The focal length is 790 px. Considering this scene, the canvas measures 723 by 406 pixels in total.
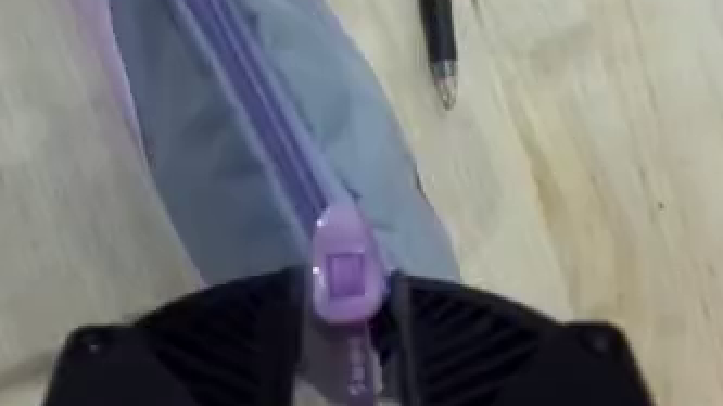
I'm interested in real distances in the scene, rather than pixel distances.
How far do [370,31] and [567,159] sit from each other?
0.097 m

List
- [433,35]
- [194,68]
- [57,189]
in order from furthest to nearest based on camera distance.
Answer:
1. [433,35]
2. [57,189]
3. [194,68]

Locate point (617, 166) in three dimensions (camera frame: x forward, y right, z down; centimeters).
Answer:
(33.6, 10.7, -1.5)

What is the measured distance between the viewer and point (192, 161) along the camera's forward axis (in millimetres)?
249

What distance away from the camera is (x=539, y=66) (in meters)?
0.333

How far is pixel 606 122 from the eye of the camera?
337 millimetres

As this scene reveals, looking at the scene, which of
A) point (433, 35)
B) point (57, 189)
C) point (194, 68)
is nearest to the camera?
point (194, 68)

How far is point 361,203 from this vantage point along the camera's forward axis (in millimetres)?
228

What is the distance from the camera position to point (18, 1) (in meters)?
0.298

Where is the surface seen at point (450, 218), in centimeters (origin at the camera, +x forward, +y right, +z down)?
(32.2, 3.6, 0.6)

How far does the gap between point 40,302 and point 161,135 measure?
86mm

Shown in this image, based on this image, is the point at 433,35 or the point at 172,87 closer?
the point at 172,87

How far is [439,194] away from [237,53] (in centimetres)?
13.0

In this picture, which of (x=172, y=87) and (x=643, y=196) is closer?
(x=172, y=87)

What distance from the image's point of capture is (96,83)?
0.988 ft

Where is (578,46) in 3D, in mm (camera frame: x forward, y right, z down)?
(337, 91, -65)

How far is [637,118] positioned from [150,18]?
205mm

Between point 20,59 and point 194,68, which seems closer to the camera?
point 194,68

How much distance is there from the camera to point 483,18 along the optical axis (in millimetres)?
330

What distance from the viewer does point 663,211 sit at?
33.9 centimetres

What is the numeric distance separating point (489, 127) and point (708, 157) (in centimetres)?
9.8

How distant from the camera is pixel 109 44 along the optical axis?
0.949ft

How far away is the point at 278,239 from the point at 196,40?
6.0 cm
